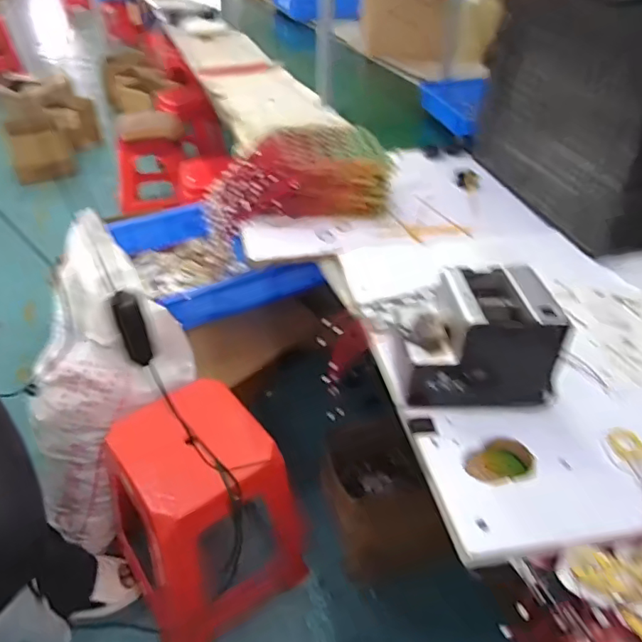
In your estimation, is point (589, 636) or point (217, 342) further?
point (217, 342)

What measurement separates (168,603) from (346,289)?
69.2cm

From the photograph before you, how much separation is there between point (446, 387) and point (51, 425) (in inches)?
33.87

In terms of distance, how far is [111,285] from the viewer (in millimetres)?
1081

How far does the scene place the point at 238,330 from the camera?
142.7cm

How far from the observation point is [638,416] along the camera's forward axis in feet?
2.412

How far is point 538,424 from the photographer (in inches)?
28.25

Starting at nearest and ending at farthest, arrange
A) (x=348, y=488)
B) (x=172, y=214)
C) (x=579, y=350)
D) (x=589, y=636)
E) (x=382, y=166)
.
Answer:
(x=589, y=636)
(x=579, y=350)
(x=382, y=166)
(x=348, y=488)
(x=172, y=214)

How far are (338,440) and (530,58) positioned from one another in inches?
37.21

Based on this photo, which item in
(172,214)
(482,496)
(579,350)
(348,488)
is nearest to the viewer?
(482,496)

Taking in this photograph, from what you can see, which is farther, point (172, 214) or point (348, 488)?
point (172, 214)

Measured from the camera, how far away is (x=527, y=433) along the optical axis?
2.328 ft

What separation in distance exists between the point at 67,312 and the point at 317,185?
1.907ft

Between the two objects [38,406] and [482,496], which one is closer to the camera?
[482,496]

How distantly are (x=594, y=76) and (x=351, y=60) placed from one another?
1.422 metres

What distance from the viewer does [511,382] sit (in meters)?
0.733

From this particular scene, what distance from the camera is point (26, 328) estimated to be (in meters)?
2.257

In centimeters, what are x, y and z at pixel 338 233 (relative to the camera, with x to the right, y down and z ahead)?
(3.1, -18.0, 107.6)

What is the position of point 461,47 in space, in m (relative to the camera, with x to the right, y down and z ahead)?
(0.467, -0.929, 1.798)

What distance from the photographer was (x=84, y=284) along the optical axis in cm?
107.2

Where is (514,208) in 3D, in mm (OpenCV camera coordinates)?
(396, -238, 1146)

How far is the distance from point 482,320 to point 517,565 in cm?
26.7

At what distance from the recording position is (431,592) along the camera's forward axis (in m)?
1.266
